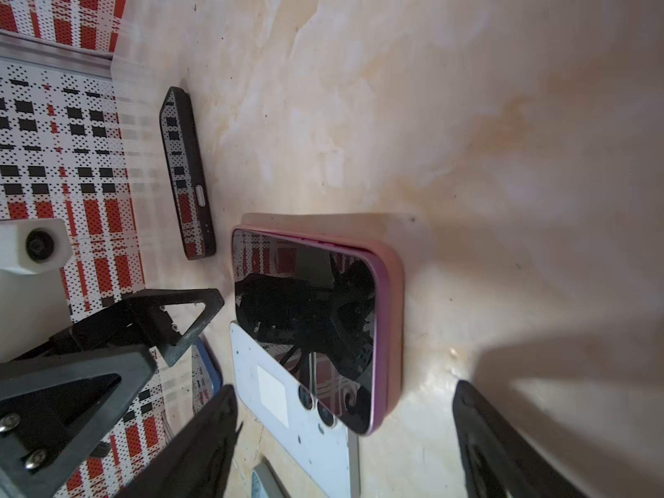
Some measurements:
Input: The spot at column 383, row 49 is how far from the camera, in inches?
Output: The depth is 4.1 inches.
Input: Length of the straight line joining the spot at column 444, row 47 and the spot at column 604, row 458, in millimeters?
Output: Just about 120 millimeters.
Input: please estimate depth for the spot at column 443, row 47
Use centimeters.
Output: Roughly 8.8 centimeters from the viewpoint.
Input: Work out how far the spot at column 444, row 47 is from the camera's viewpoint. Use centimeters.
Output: 8.7 centimeters or so.
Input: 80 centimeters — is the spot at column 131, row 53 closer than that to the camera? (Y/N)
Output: Y.
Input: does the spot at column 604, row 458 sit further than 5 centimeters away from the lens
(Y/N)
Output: Y.
